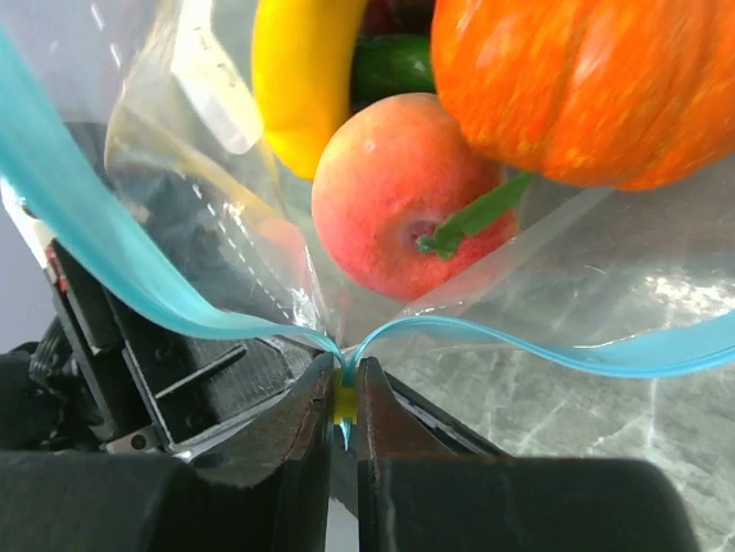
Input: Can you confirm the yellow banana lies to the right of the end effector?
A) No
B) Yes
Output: A) No
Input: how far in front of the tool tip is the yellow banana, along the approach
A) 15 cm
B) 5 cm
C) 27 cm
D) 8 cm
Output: D) 8 cm
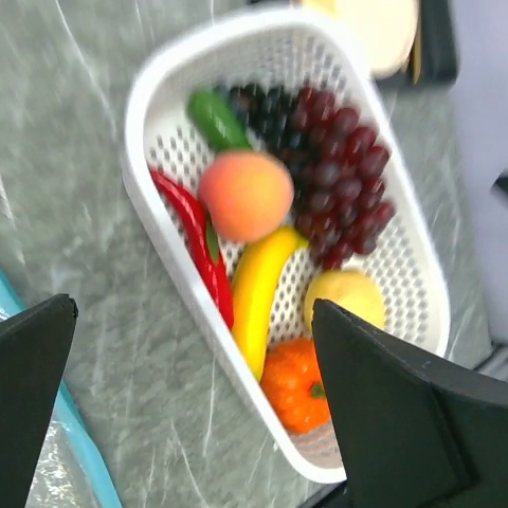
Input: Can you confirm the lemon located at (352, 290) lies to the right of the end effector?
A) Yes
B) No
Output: A) Yes
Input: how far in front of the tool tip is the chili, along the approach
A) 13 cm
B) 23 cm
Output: A) 13 cm
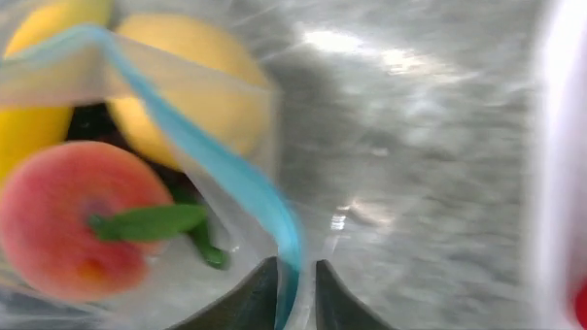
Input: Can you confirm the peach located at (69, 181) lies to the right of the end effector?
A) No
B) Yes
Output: A) No
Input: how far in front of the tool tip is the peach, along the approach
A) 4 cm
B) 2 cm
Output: A) 4 cm
